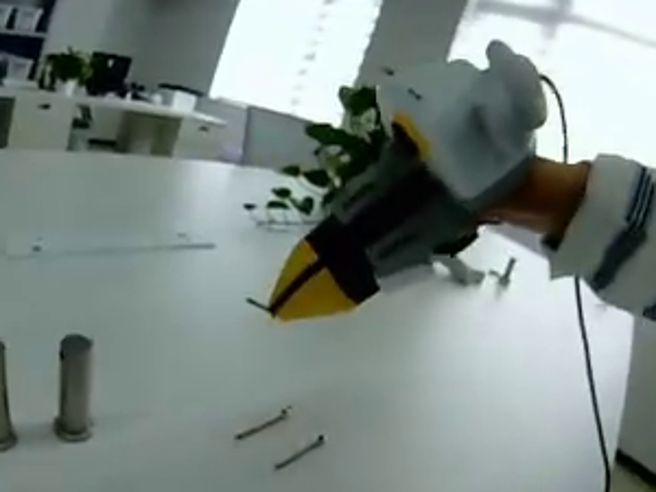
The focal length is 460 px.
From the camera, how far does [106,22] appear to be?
448.6 cm

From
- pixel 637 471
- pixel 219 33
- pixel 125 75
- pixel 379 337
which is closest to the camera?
pixel 379 337

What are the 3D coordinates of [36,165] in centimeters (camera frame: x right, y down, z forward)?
(-56.8, -18.0, 77.8)

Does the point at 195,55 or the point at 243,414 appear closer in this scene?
the point at 243,414

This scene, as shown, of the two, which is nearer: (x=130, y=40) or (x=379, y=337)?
(x=379, y=337)

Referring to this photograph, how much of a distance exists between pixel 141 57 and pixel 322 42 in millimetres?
2861

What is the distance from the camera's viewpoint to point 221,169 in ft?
4.124

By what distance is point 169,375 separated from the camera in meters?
0.328

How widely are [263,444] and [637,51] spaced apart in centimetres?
268.4

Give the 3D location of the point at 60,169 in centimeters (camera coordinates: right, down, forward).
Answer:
(-51.5, -16.6, 79.0)

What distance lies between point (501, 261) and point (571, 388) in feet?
2.599

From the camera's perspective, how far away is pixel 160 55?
4.820 m

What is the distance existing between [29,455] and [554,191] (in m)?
0.341

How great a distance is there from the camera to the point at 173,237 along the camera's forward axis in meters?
0.622

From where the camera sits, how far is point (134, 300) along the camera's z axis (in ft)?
1.367

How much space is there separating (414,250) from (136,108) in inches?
125.50

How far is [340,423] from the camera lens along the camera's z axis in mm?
341

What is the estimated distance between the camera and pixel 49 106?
92.32 inches

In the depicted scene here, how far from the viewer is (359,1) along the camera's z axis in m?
3.162

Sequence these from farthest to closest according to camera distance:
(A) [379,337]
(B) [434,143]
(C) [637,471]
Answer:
(C) [637,471] > (A) [379,337] > (B) [434,143]

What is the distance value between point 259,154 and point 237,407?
1.529 meters

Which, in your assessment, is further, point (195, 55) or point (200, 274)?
point (195, 55)

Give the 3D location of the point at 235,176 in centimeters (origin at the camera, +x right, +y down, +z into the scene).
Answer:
(-24.4, -19.0, 121.3)
